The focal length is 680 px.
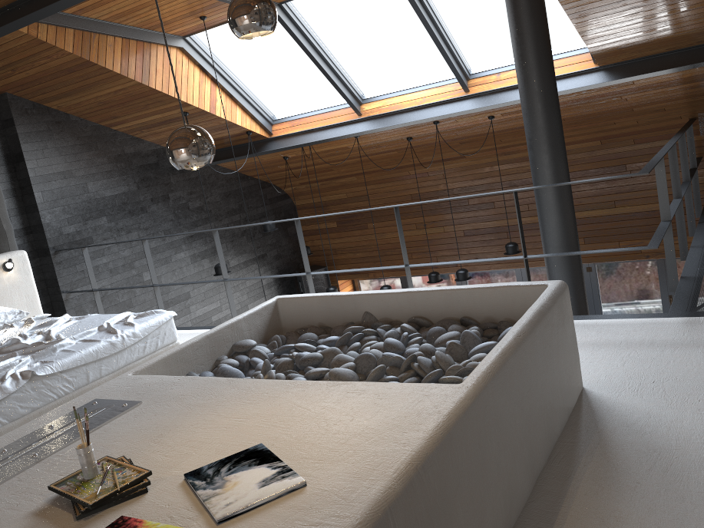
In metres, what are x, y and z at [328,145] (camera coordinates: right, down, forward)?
(-0.30, -1.53, 8.78)

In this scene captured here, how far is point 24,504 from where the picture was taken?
2105 millimetres

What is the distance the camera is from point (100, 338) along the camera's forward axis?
396 centimetres

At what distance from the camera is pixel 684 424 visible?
298 centimetres

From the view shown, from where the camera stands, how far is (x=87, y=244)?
7700 mm

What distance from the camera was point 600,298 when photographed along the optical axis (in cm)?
965

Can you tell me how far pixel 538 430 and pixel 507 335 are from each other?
420 mm

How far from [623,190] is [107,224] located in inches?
251

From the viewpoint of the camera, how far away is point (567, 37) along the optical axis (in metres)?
6.51

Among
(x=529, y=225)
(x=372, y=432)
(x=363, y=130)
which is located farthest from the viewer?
(x=529, y=225)

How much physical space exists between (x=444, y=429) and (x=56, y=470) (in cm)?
133

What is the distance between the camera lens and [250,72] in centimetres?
777

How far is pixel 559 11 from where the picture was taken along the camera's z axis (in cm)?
624

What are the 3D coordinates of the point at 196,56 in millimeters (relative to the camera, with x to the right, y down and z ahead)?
(-1713, -2283, 7407)

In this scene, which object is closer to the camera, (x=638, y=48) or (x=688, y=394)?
(x=688, y=394)

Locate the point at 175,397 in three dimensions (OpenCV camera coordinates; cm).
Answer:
(-73, 55, 281)

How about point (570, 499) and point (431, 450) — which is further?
point (570, 499)

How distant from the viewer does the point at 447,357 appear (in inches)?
121

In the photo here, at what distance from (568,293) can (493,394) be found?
119 centimetres

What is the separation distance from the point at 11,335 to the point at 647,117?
22.5ft

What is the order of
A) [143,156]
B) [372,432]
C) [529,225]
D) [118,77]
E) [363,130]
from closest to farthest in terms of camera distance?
[372,432], [118,77], [363,130], [143,156], [529,225]

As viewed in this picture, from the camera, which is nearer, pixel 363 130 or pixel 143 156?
pixel 363 130

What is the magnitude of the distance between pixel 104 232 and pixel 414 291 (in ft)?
17.2
